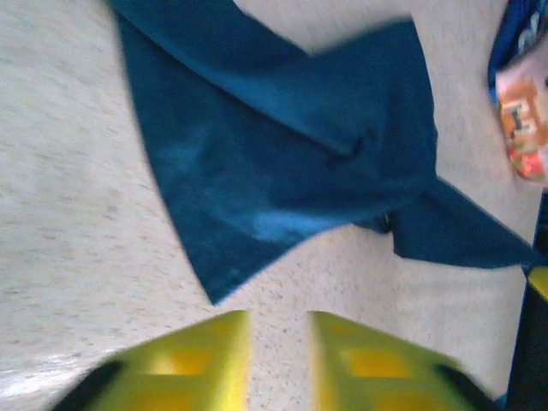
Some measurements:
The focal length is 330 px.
i need the depth for the folded t-shirt at (522, 120) I'd say 462mm.
What distance separates the surface at (282, 357) from the surface at (503, 399)? Estimated: 570mm.
I'd like the distance from the camera to the surface at (126, 60). About 224mm.
What's the range from the camera to the surface at (96, 339)? About 235mm.
I want to know how far the surface at (282, 357) is from the camera. Around 327mm.
Need the closer of the surface at (227, 18) and the surface at (298, 306) to the camera. That would be the surface at (227, 18).
